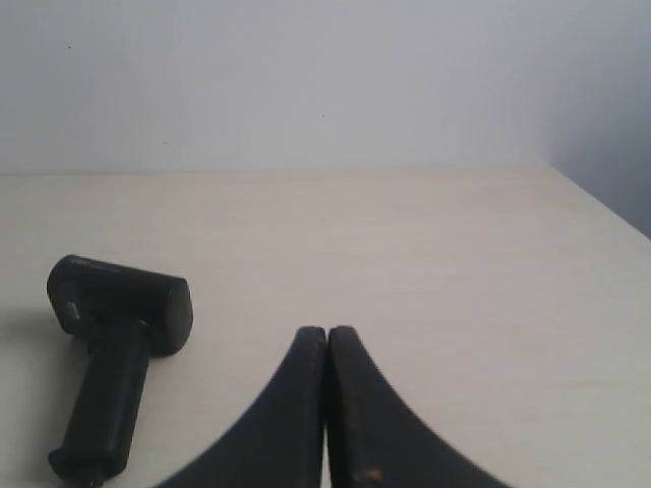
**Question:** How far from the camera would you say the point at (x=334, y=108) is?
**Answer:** ~24.7 inches

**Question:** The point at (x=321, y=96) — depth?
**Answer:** ~24.3 inches

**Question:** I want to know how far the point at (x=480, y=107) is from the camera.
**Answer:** ~25.4 inches

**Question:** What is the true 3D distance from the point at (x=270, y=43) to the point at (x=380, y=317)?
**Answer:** ~13.6 inches

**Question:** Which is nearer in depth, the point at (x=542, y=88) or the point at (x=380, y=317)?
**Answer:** the point at (x=380, y=317)

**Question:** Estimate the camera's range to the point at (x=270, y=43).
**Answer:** ~22.8 inches

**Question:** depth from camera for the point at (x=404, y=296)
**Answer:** ~17.7 inches

